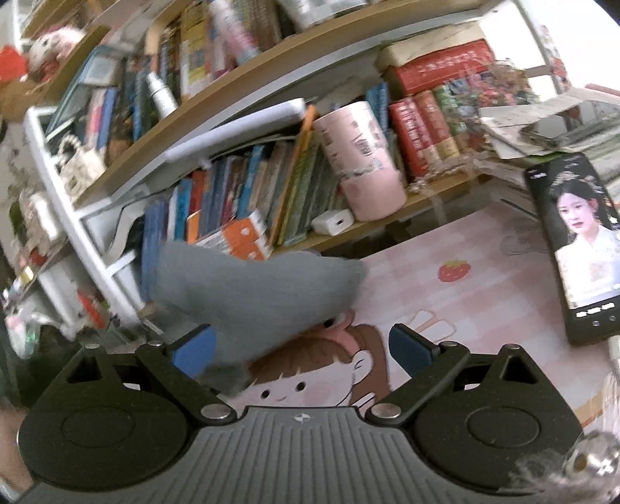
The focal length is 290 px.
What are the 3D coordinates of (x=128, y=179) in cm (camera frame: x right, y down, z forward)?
(-38.1, -17.5, 54.3)

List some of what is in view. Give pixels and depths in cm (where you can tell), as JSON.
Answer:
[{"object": "phone", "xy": [577, 240]}, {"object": "bookshelf", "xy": [240, 202], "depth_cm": 48.7}, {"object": "white charger", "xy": [333, 223], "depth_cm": 41.7}, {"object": "pink cartoon desk mat", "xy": [465, 295], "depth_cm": 23.0}, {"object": "pink cylinder", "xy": [360, 163], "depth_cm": 36.2}]

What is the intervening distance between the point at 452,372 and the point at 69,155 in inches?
28.77

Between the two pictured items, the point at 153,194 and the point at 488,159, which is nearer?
the point at 488,159

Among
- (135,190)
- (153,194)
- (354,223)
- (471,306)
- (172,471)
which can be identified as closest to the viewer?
(172,471)

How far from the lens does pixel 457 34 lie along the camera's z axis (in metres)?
0.32

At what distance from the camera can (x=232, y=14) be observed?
12.82 inches

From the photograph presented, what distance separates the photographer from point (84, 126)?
1.402 feet

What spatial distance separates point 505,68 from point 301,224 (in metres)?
0.46

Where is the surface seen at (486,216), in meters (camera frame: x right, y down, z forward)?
(0.246, -0.054, 0.322)

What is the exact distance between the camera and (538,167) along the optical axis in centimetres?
17.8

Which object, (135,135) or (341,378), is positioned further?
(135,135)

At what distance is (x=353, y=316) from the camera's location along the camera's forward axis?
0.959 feet

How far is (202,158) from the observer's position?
0.42m

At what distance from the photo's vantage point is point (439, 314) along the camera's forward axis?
0.23 metres

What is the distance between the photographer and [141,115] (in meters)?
0.45

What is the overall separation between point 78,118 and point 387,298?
2.169 feet

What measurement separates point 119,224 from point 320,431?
583 millimetres
